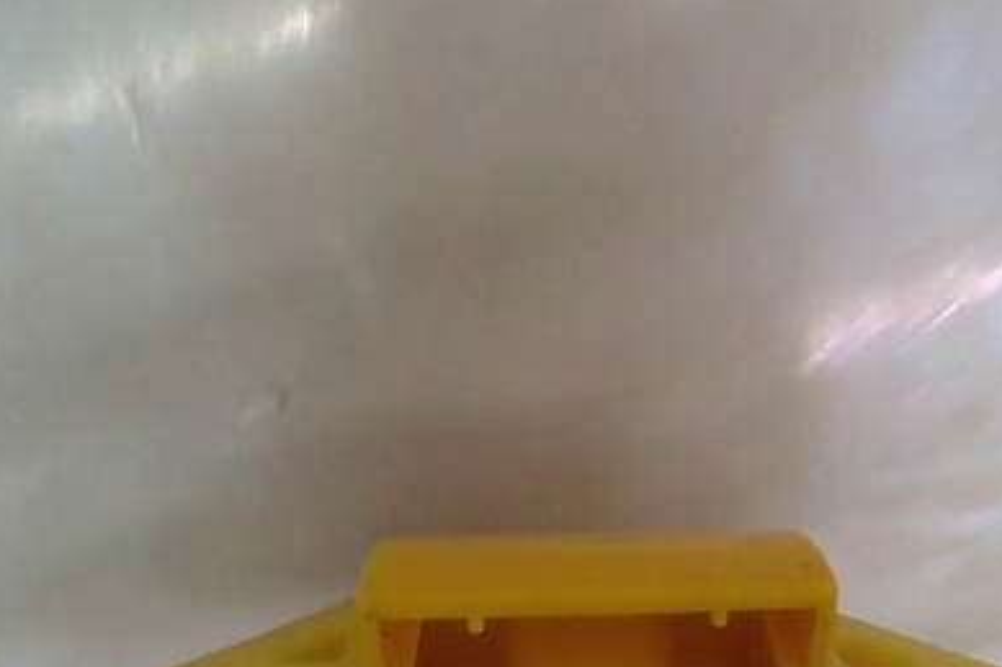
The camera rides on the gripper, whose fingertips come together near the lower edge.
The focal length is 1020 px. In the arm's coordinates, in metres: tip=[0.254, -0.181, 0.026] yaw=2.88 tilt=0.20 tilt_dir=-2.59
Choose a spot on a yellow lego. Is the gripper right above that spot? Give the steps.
Yellow lego: pixel (598, 627)
Where the gripper would land: (594, 656)
Error right in the image ≈ -0.001 m
Error up in the image ≈ 0.010 m
Image right, in the arm's axes = (cos(yaw), sin(yaw)) = (cos(2.88), sin(2.88)) = (-0.966, 0.259)
Image up, in the arm's axes = (-sin(yaw), cos(yaw)) = (-0.259, -0.966)
Move = error right * image right + error up * image up = -0.001 * (-0.966, 0.259) + 0.010 * (-0.259, -0.966) = (-0.002, -0.010) m
New position = tip + move = (0.254, -0.181) + (-0.002, -0.010) = (0.252, -0.191) m
Length of the move = sqrt((-0.002)^2 + (-0.010)^2) = 0.010 m
Lined up (within 0.02 m)? 0.010 < 0.02, so yes
